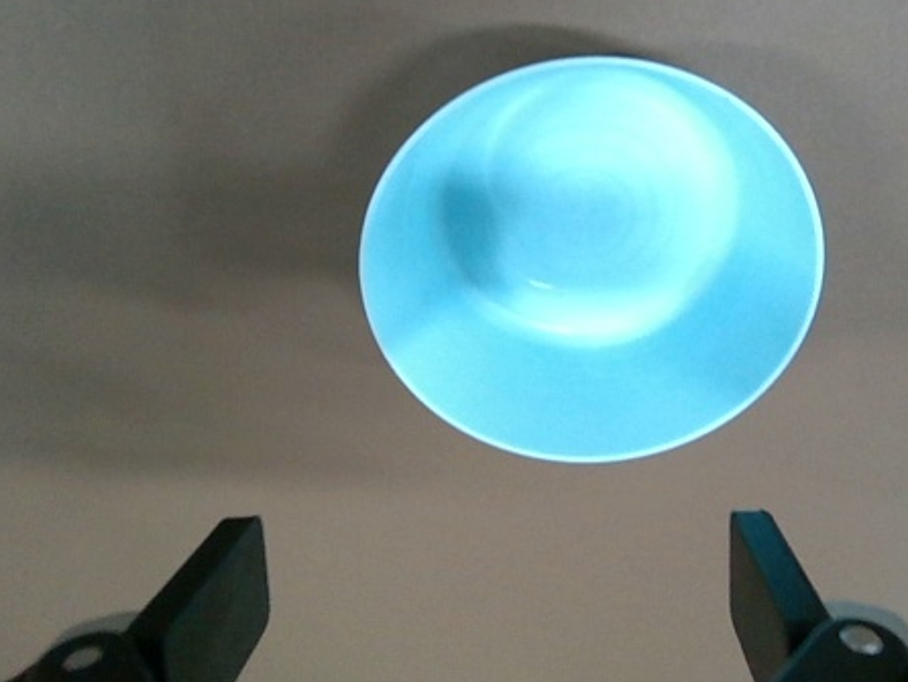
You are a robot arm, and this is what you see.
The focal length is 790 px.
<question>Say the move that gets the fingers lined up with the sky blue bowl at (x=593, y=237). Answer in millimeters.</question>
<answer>right 25 and up 51</answer>
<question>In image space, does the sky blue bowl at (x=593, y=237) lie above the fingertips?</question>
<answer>yes</answer>
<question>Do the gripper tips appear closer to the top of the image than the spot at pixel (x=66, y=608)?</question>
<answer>yes</answer>
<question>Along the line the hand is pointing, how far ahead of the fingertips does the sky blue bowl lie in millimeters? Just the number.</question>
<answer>88</answer>
